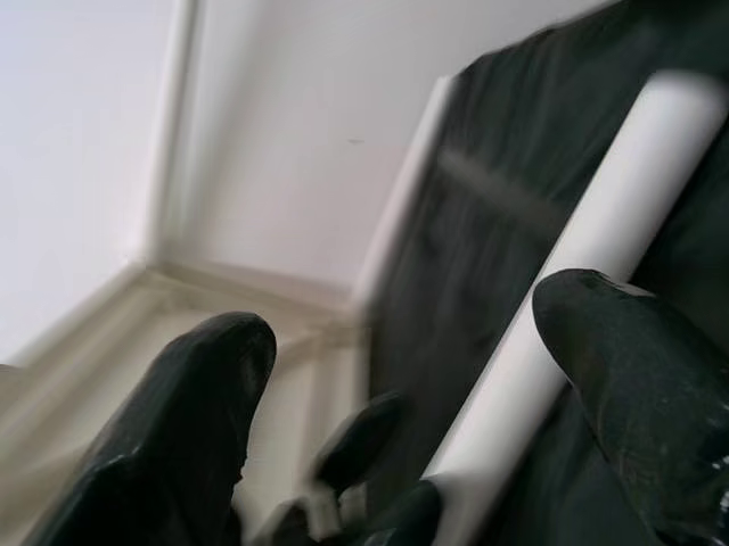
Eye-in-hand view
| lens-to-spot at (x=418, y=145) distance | 65.5 cm |
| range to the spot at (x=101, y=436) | 6.2 cm |
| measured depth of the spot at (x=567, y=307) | 8.8 cm |
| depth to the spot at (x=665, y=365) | 6.4 cm |
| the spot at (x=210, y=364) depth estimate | 7.2 cm |
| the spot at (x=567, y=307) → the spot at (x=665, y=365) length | 2.5 cm |
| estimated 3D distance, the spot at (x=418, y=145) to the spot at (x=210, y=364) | 62.1 cm |
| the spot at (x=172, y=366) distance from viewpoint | 6.9 cm |
